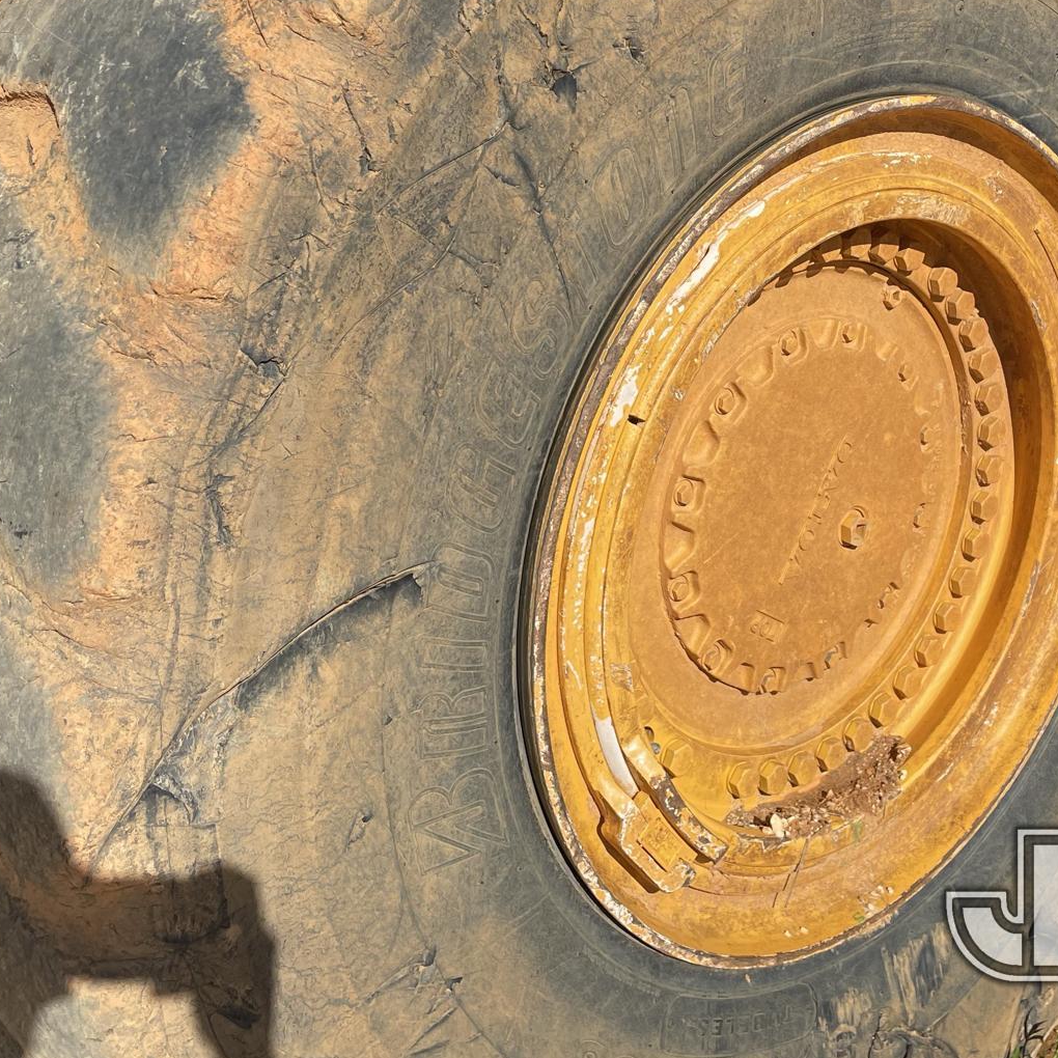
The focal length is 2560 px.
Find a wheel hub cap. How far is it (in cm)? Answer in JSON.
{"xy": [829, 532], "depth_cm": 260.5}
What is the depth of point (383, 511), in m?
2.140
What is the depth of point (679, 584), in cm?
248.0
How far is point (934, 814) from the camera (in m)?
2.693
